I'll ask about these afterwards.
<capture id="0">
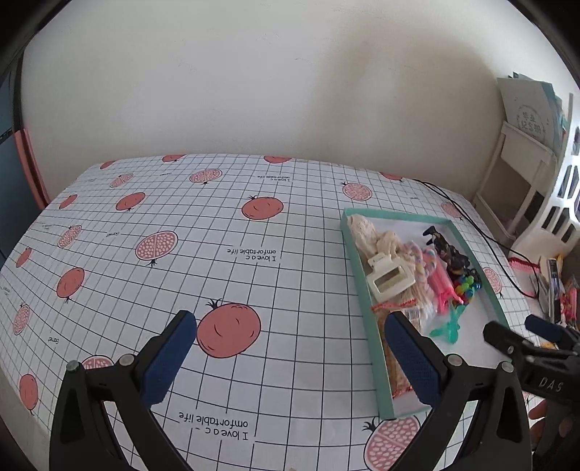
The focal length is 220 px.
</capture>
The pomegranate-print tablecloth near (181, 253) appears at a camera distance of 28 centimeters.
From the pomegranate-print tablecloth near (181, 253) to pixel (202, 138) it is 40 centimeters.
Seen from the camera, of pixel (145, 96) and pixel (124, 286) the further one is pixel (145, 96).
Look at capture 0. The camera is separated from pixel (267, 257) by 29 centimeters.
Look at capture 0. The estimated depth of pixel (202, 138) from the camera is 52 centimeters.
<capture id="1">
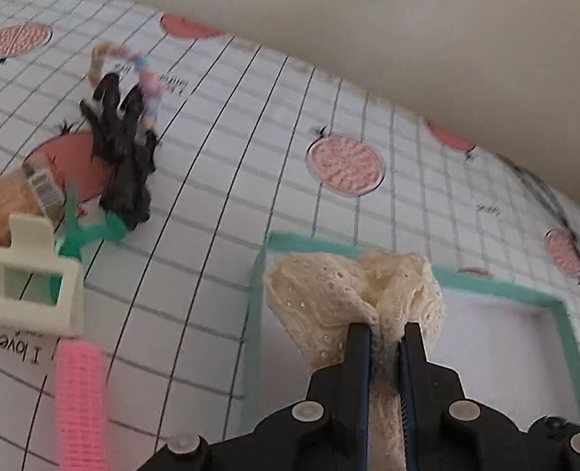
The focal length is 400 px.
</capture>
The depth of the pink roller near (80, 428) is 12 centimeters.
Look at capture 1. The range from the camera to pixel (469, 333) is 23 centimeters.
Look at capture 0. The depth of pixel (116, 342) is 18 centimeters.
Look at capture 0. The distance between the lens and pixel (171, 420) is 14 centimeters.
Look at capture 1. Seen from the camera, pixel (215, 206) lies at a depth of 24 centimeters.
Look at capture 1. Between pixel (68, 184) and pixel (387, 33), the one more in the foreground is pixel (68, 184).
